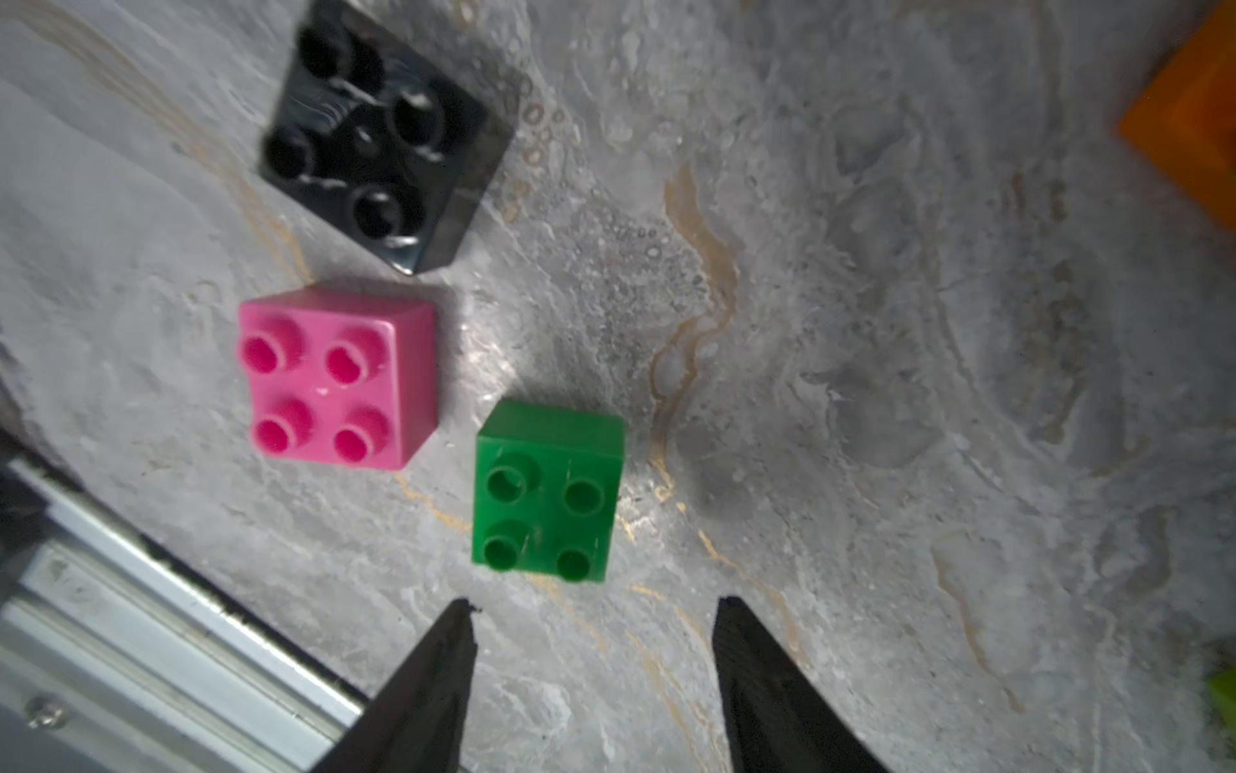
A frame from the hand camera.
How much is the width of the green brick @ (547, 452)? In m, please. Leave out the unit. 0.030
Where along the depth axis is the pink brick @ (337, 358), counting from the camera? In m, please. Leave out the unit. 0.087
